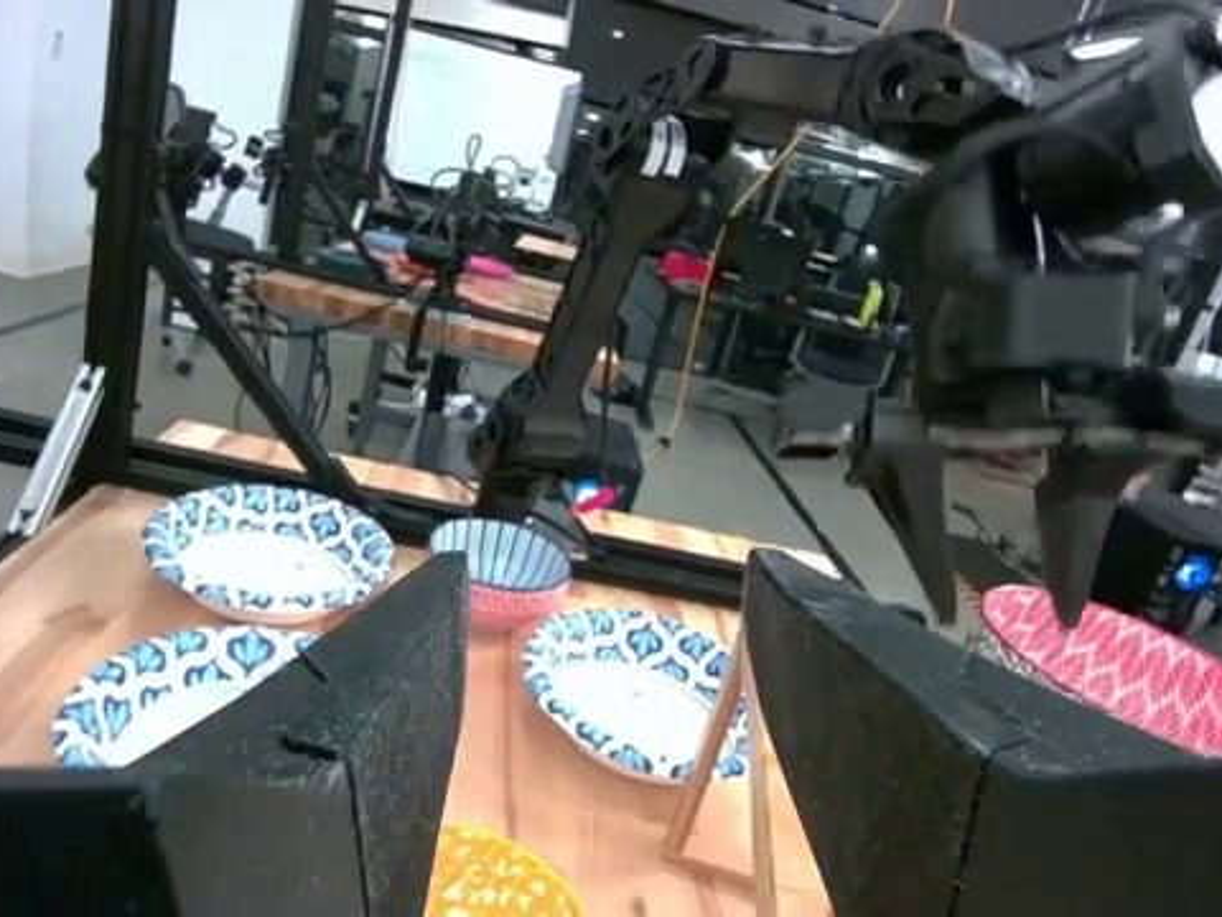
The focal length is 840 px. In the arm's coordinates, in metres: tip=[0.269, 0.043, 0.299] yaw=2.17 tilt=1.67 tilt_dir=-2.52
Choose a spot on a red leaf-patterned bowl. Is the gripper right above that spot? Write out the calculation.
Red leaf-patterned bowl: pixel (1126, 666)
Going straight down, the gripper lands: below the picture
Offset right in the picture ~ 0.268 m
Offset up in the picture ~ 0.235 m
Picture right, in the arm's axes = (cos(yaw), sin(yaw)) = (cos(2.17), sin(2.17)) = (-0.564, 0.826)
Picture up, in the arm's axes = (-sin(yaw), cos(yaw)) = (-0.826, -0.564)
Move = offset right * picture right + offset up * picture up = 0.268 * (-0.564, 0.826) + 0.235 * (-0.826, -0.564) = (-0.345, 0.089) m
Target = tip + move = (0.269, 0.043) + (-0.345, 0.089) = (-0.076, 0.132) m
Length of the move = sqrt((-0.345)**2 + 0.089**2) = 0.356 m
Lined up (within 0.02 m)? 0.356 >= 0.02, so no
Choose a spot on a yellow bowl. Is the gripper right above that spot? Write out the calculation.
Yellow bowl: pixel (492, 880)
Going straight down, the gripper lands: below the picture
Offset right in the picture ~ 0.013 m
Offset up in the picture ~ 0.228 m
Picture right, in the arm's axes = (cos(yaw), sin(yaw)) = (cos(2.17), sin(2.17)) = (-0.564, 0.826)
Picture up, in the arm's axes = (-sin(yaw), cos(yaw)) = (-0.826, -0.564)
Move = offset right * picture right + offset up * picture up = 0.013 * (-0.564, 0.826) + 0.228 * (-0.826, -0.564) = (-0.196, -0.118) m
Target = tip + move = (0.269, 0.043) + (-0.196, -0.118) = (0.073, -0.075) m
Length of the move = sqrt((-0.196)**2 + (-0.118)**2) = 0.229 m
Lined up (within 0.02 m)? 0.229 >= 0.02, so no
